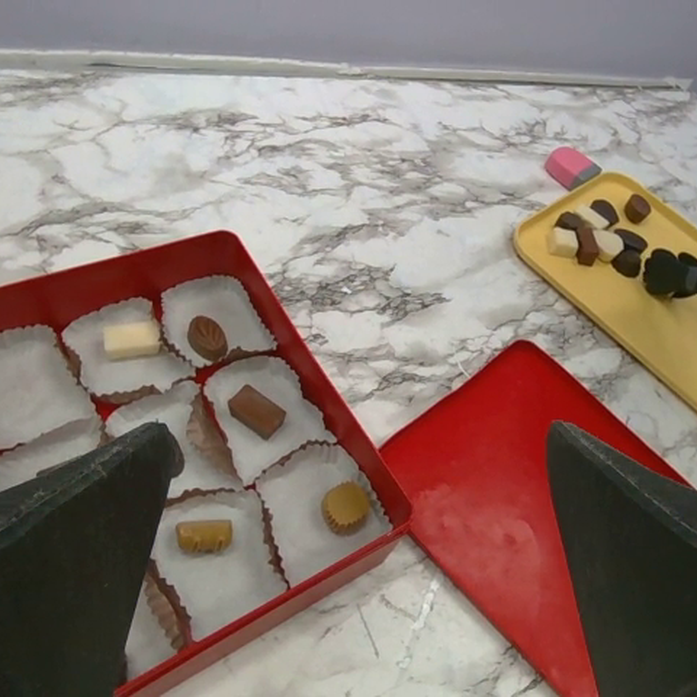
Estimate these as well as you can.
fingertips—the red lid at column 465, row 456 distance? Round it.
32 centimeters

In gripper-forward terms, how far away is the red box at column 50, row 298 from the tips? Round it.
21 centimeters

Please report the left/right offset of the red box at column 50, row 298 from the gripper. Round it.
left 21 centimeters

